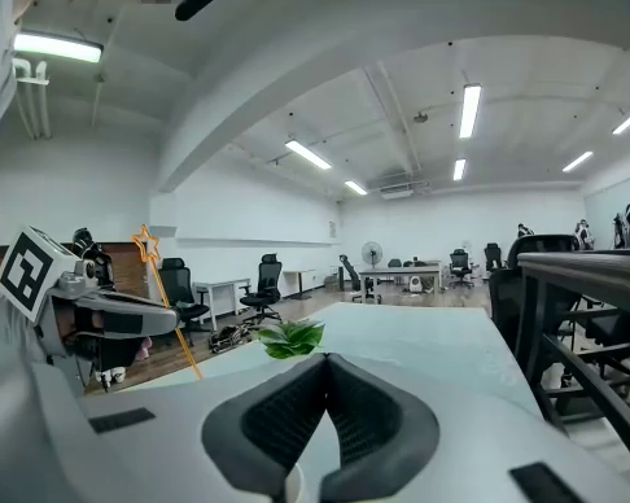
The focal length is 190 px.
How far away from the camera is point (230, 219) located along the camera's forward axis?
3476 mm

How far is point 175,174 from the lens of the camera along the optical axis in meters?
2.027

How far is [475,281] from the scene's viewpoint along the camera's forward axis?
424.8cm

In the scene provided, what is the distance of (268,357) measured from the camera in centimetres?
53.9

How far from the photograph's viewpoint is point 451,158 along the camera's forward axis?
174.51 inches

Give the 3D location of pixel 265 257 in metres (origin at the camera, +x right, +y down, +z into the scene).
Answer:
(-0.861, 0.099, 3.333)

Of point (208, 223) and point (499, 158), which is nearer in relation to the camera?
point (208, 223)

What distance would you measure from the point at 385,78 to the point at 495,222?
480.3 centimetres

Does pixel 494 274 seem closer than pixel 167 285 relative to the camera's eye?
Yes

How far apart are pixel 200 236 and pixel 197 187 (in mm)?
824

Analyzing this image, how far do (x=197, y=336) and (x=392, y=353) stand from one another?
2.940 m

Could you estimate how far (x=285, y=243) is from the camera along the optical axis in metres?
4.658

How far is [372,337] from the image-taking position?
0.614 metres

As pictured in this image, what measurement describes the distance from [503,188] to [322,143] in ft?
16.890

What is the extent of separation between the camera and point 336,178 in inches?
207.64

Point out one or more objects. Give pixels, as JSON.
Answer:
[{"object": "star stick", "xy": [157, 267]}]

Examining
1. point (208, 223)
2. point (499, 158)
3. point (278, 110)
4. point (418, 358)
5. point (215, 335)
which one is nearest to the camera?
point (418, 358)

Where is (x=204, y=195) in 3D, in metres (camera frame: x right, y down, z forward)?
(-1.890, -0.958, 3.072)
